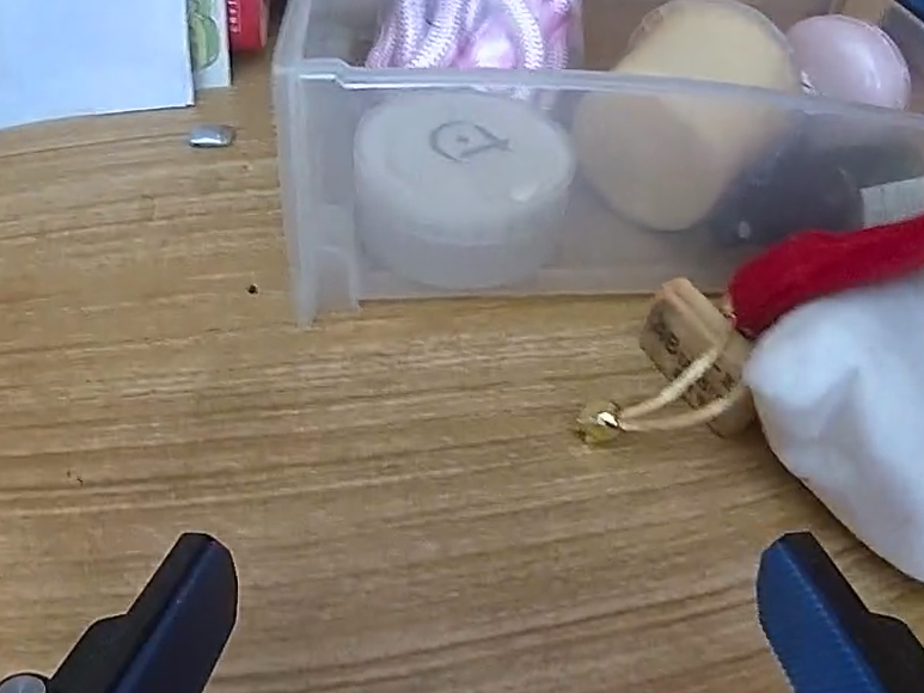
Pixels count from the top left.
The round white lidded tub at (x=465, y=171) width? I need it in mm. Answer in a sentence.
The round white lidded tub at (x=465, y=171) is roughly 54 mm across.
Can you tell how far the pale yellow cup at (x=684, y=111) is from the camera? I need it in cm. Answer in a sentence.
Measured from the camera, the pale yellow cup at (x=684, y=111) is 16.8 cm away.
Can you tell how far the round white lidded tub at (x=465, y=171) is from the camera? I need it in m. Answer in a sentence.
The camera sees the round white lidded tub at (x=465, y=171) at a depth of 0.172 m.
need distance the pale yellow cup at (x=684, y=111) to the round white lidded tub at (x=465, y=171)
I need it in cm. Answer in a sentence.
In the real scene, the pale yellow cup at (x=684, y=111) and the round white lidded tub at (x=465, y=171) are separated by 5.5 cm, point to point.
